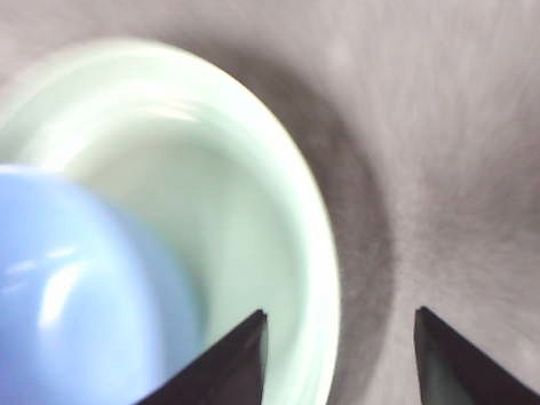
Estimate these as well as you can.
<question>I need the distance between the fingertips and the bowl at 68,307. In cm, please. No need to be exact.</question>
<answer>Approx. 15 cm.</answer>
